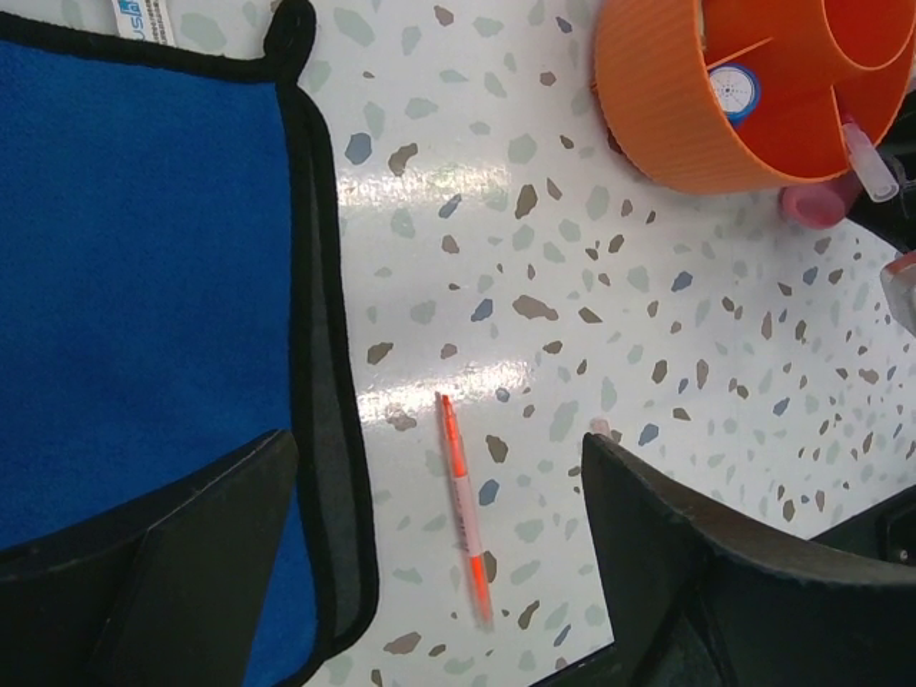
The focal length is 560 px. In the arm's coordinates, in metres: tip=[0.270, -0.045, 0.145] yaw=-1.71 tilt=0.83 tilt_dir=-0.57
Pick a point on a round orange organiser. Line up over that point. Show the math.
Round orange organiser: at (822, 56)
Where the gripper would land: (332, 373)
Error right in the image ≈ 0.193 m
Error up in the image ≈ 0.141 m
Image right, in the arm's axes = (cos(yaw), sin(yaw)) = (cos(-1.71), sin(-1.71)) = (-0.139, -0.990)
Image up, in the arm's axes = (-sin(yaw), cos(yaw)) = (0.990, -0.139)
Move = error right × image right + error up × image up = 0.193 × (-0.139, -0.990) + 0.141 × (0.990, -0.139) = (0.113, -0.211) m
New position = tip + move = (0.270, -0.045) + (0.113, -0.211) = (0.383, -0.256) m
Length of the move = √(0.113² + (-0.211)²) = 0.239 m
Lined up before the move (within 0.02 m)? 0.239 ≥ 0.02, so no
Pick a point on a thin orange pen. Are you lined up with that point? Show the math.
Thin orange pen: at (463, 490)
Where the gripper would land: (332, 373)
Error right in the image ≈ 0.069 m
Error up in the image ≈ -0.068 m
Image right, in the arm's axes = (cos(yaw), sin(yaw)) = (cos(-1.71), sin(-1.71)) = (-0.139, -0.990)
Image up, in the arm's axes = (-sin(yaw), cos(yaw)) = (0.990, -0.139)
Move = error right × image right + error up × image up = 0.069 × (-0.139, -0.990) + (-0.068) × (0.990, -0.139) = (-0.077, -0.059) m
New position = tip + move = (0.270, -0.045) + (-0.077, -0.059) = (0.193, -0.104) m
Length of the move = √((-0.077)² + (-0.059)²) = 0.097 m
Lined up (within 0.02 m)? 0.097 ≥ 0.02, so no
